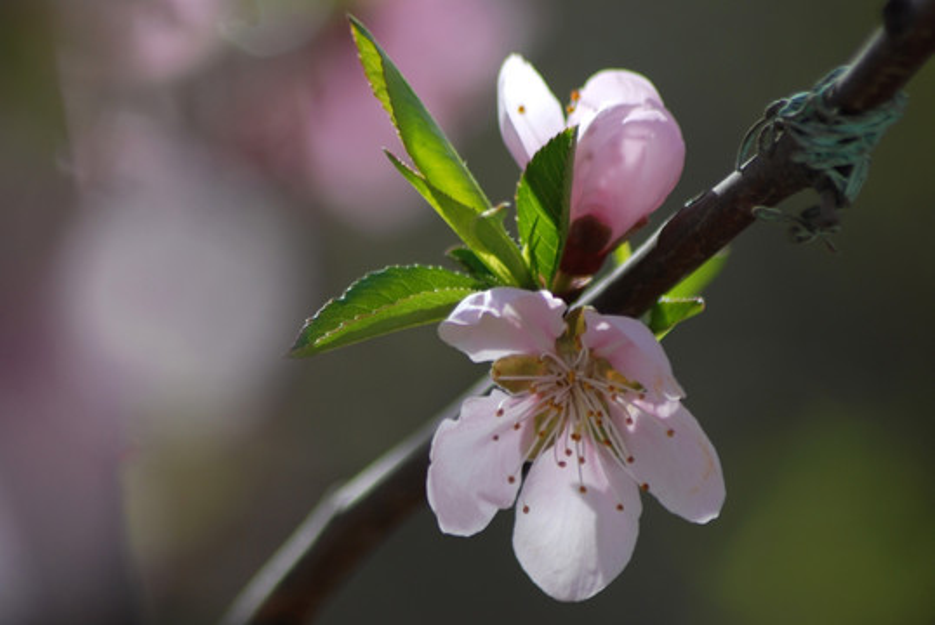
[request] Identify whichever of the green wire tie at (821, 150) and the pink flower at (567, 438) lies farther from the camera.
[reply] pink flower
[request] Tell me the distance from the viewpoint to the young leaf at (417, 125). Measure in metres. Leave out the unit.
[reply] 0.169
[request] How far into the scene is the flower petal at (576, 523), counting from the camera? Measure in metres. Leave out the unit.
[reply] 0.174
[request] Distance between the flower center at (570, 398) and the flower bud at (619, 179) please
Measure in metres. Leave out the unit.
[reply] 0.028
